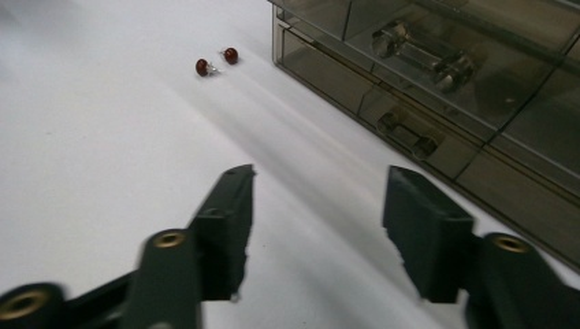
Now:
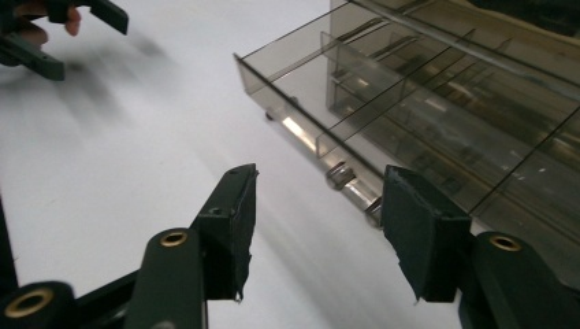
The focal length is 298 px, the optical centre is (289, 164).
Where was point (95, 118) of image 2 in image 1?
out of view
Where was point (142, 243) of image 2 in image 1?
[16, 246]
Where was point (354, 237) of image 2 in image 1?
[314, 216]
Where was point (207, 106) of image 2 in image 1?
[118, 60]
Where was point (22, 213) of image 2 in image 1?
out of view
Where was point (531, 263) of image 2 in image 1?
on the gripper
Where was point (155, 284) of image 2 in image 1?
on the gripper
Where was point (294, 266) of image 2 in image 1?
hidden
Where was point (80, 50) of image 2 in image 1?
out of view
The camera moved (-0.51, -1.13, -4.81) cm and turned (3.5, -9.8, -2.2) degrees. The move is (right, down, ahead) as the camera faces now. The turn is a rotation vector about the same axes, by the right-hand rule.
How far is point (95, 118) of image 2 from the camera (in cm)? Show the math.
In image 1: out of view, so can't triangulate
Estimated depth: about 30.5 cm
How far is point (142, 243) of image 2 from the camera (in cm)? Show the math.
In image 1: (16, 246)
Lens distortion: small
Without the rotation = (16, 246) rotated by (-3.5, 9.8, 2.2) degrees = (92, 246)
Parallax in x = 92 - 142 = -50 px
Pixels from centre = 92 - 289 = -197 px
Depth = (focal length * move right - pixels from centre * move ahead) / parallax = (298 * (-0.51) - (-197) * (-4.81)) / (-50) = (-151.98 - 947.57) / (-50) = -1099.55 / (-50) = 22.0 cm
